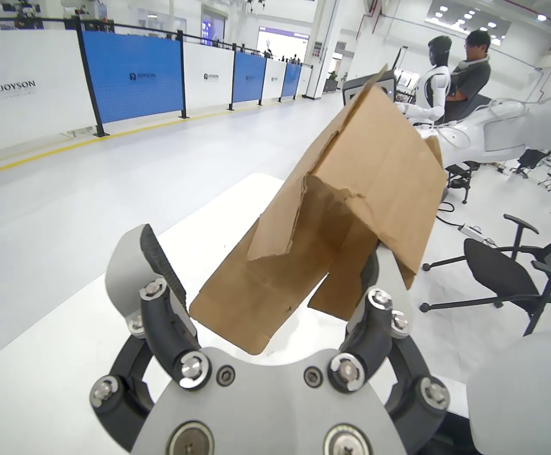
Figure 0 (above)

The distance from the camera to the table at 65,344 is 294 mm.
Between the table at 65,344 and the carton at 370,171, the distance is 462 mm.
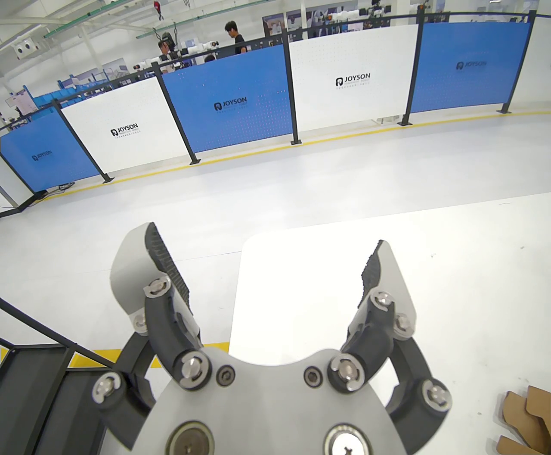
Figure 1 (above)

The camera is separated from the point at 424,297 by 330 mm.
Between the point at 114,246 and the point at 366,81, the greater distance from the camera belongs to the point at 366,81.
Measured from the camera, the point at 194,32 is 3963 mm away.
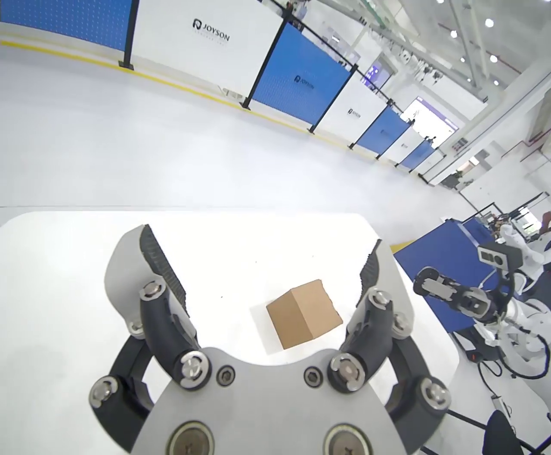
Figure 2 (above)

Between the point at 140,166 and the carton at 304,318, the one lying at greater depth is the point at 140,166.
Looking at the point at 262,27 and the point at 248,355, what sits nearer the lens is the point at 248,355.
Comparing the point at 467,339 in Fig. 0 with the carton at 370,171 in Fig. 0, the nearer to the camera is the carton at 370,171 in Fig. 0.
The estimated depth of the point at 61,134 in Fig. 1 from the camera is 2525 mm.
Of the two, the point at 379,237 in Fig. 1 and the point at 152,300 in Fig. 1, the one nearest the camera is the point at 152,300 in Fig. 1.
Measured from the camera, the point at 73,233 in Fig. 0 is 1299 mm away.
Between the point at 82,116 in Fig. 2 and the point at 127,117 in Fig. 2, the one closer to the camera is the point at 82,116 in Fig. 2.
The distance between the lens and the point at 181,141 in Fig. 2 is 1681 mm.
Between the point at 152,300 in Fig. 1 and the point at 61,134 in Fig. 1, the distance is 3875 mm.
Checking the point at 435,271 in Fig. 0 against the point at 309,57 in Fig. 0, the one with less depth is the point at 435,271 in Fig. 0.
